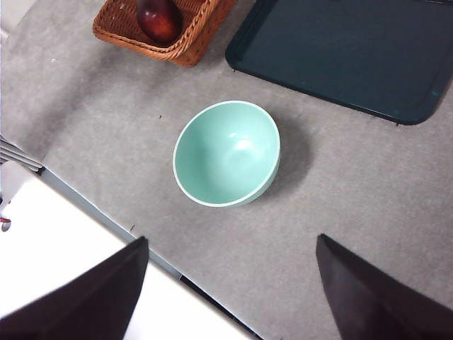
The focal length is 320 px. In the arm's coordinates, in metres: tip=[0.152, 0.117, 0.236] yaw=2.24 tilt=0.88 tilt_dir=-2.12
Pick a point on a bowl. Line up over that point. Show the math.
Bowl: at (227, 149)
Where the gripper would land: (319, 289)
Gap right in the picture ≈ -0.091 m
Gap up in the picture ≈ 0.162 m
Picture right, in the arm's axes = (cos(yaw), sin(yaw)) = (cos(2.24), sin(2.24)) = (-0.620, 0.784)
Picture up, in the arm's axes = (-sin(yaw), cos(yaw)) = (-0.784, -0.620)
Move = gap right × picture right + gap up × picture up = -0.091 × (-0.620, 0.784) + 0.162 × (-0.784, -0.620) = (-0.071, -0.172) m
Target = tip + move = (0.152, 0.117) + (-0.071, -0.172) = (0.081, -0.055) m
Length of the move = √((-0.071)² + (-0.172)²) = 0.186 m
Lined up before moving (within 0.02 m)? 0.186 ≥ 0.02, so no
